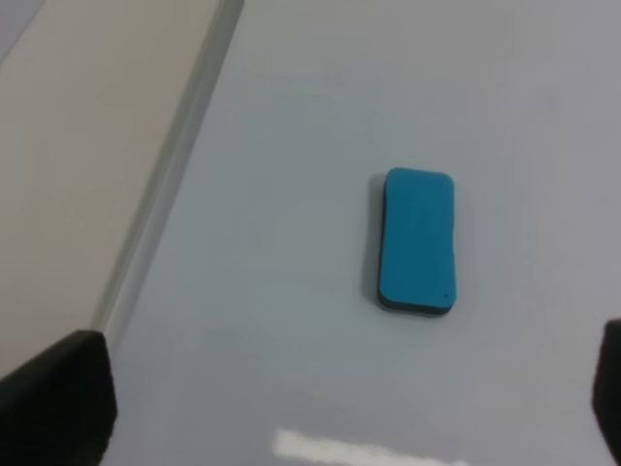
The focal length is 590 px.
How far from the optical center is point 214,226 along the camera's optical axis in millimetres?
409

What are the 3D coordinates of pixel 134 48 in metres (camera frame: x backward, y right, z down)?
(-0.503, -0.154, -0.160)

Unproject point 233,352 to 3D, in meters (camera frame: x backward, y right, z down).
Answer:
(-0.359, -0.050, 0.071)

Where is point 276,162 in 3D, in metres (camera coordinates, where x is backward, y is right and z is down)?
(-0.444, -0.030, -0.056)

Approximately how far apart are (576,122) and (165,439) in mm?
398

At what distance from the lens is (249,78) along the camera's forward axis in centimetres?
49.3

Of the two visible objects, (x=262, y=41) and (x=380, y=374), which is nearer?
(x=380, y=374)

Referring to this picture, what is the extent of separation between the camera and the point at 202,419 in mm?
336

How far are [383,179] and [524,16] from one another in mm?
253

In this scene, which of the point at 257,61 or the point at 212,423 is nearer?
the point at 212,423

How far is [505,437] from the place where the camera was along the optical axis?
34.5cm

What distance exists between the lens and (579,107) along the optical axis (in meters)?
0.50

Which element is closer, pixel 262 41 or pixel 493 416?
pixel 493 416

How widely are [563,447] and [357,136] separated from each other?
0.26 metres

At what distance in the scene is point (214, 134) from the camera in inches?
17.94

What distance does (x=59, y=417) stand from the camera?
0.10 meters

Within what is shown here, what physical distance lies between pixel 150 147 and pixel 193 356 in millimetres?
172

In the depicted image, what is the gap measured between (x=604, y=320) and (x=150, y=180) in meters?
0.33

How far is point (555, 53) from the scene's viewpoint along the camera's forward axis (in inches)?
21.18

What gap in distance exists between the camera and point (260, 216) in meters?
0.41

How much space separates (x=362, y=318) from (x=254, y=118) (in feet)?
0.62
